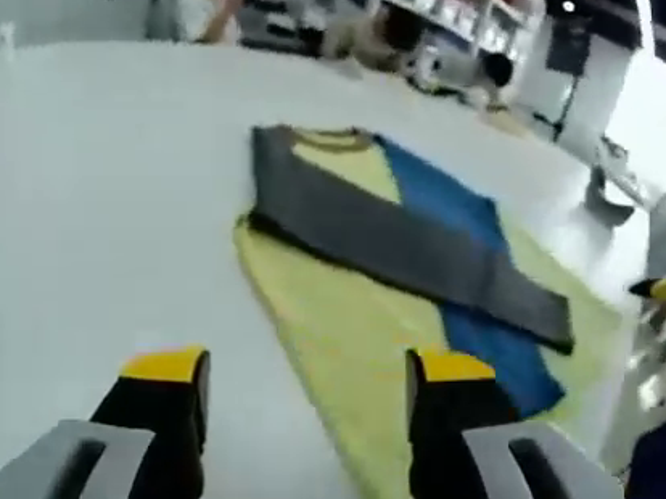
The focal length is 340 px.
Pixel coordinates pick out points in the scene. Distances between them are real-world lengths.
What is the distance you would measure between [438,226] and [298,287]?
186mm

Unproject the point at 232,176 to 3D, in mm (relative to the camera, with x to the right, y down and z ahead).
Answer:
(-95, -68, 308)

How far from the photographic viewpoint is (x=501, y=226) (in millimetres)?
393

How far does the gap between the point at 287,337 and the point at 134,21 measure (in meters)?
2.743

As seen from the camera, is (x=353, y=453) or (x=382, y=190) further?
(x=382, y=190)

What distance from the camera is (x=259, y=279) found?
218 millimetres

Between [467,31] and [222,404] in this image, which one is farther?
[467,31]

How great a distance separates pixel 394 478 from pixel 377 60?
1973 mm

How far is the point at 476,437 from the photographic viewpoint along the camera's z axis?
6.4 centimetres

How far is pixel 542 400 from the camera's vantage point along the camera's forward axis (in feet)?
0.644

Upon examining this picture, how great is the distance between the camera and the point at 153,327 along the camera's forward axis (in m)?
0.164

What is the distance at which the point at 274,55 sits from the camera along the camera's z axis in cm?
98.9

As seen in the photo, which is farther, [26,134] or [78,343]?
[26,134]

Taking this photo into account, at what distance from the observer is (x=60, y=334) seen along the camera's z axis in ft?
0.439

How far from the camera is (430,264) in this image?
28.5 centimetres

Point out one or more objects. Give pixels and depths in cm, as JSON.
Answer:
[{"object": "desk", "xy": [49, 202], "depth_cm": 19.6}, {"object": "yellow template", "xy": [330, 330], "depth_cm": 20.4}, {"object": "table", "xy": [16, 218], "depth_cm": 17.0}]

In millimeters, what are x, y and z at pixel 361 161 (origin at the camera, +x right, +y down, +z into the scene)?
(37, -110, 422)

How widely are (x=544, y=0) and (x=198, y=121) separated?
5.982 metres
